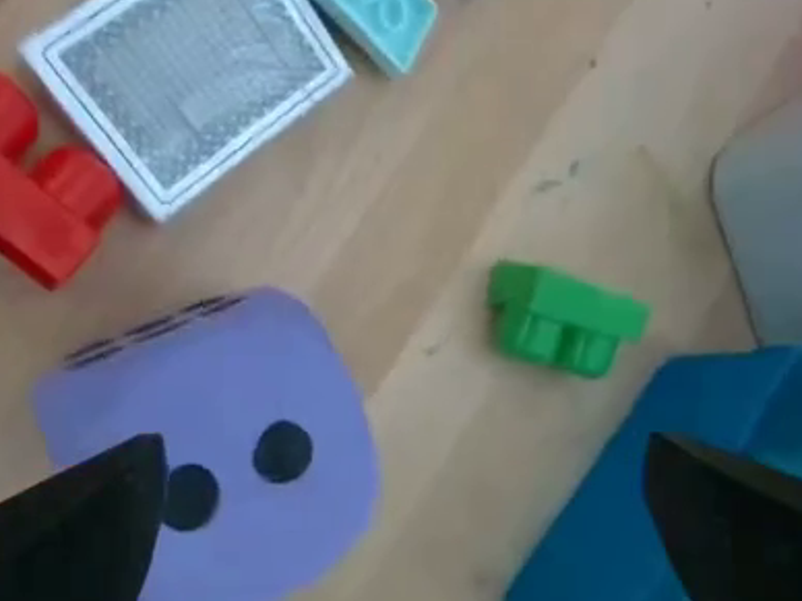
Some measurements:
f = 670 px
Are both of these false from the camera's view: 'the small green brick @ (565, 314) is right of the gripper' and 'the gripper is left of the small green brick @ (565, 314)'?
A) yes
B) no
B
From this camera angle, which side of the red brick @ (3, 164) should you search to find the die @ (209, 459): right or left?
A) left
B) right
B
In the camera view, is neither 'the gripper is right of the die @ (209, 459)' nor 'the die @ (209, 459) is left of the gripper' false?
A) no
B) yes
B
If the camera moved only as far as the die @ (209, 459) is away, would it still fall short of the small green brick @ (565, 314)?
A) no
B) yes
B
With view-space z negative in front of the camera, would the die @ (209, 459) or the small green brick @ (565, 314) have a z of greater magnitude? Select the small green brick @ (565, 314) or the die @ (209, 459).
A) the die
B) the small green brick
B
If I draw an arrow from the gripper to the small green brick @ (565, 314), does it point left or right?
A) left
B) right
B
